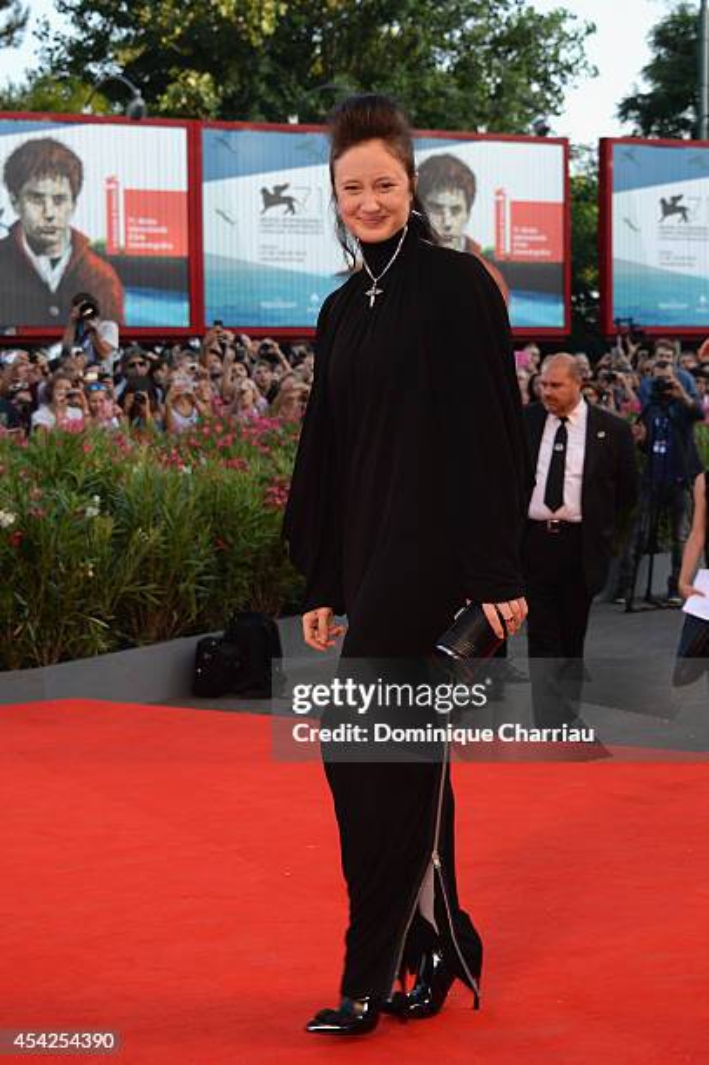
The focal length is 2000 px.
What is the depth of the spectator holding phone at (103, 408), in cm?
1510.2
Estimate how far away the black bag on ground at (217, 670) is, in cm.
1112.5
